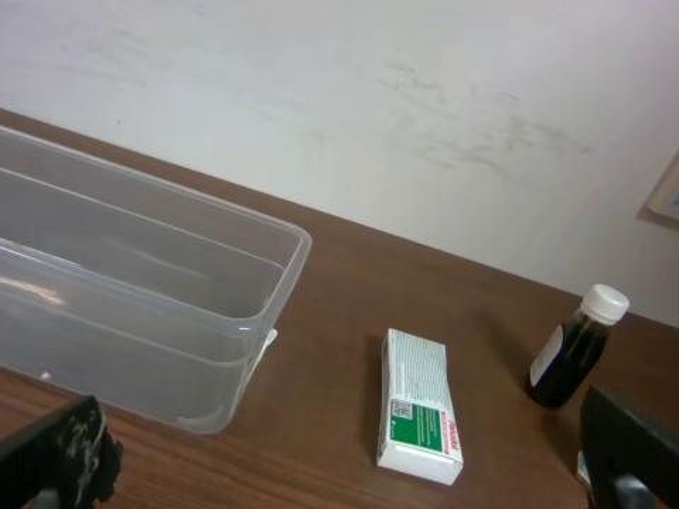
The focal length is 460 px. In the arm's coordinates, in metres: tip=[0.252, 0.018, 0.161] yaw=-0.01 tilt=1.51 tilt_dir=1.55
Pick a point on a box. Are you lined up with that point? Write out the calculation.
Box: at (420, 451)
Where the gripper would land, going straight down: below the picture
Error right in the picture ≈ 0.104 m
Error up in the picture ≈ 0.128 m
Picture right, in the arm's axes = (cos(yaw), sin(yaw)) = (cos(-0.01), sin(-0.01)) = (1.000, -0.010)
Picture up, in the arm's axes = (-sin(yaw), cos(yaw)) = (0.010, 1.000)
Move = error right × picture right + error up × picture up = 0.104 × (1.000, -0.010) + 0.128 × (0.010, 1.000) = (0.105, 0.127) m
New position = tip + move = (0.252, 0.018) + (0.105, 0.127) = (0.357, 0.145) m
Distance to move = √(0.105² + 0.127²) = 0.165 m
Lined up (within 0.02 m)? 0.165 ≥ 0.02, so no
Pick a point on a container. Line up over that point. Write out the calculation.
Container: at (96, 277)
Where the gripper would land, going straight down: below the picture
Error right in the picture ≈ -0.101 m
Error up in the picture ≈ 0.135 m
Picture right, in the arm's axes = (cos(yaw), sin(yaw)) = (cos(-0.01), sin(-0.01)) = (1.000, -0.010)
Picture up, in the arm's axes = (-sin(yaw), cos(yaw)) = (0.010, 1.000)
Move = error right × picture right + error up × picture up = -0.101 × (1.000, -0.010) + 0.135 × (0.010, 1.000) = (-0.100, 0.136) m
New position = tip + move = (0.252, 0.018) + (-0.100, 0.136) = (0.152, 0.154) m
Distance to move = √((-0.100)² + 0.136²) = 0.169 m
Lined up to begin with (within 0.02 m)? 0.169 ≥ 0.02, so no
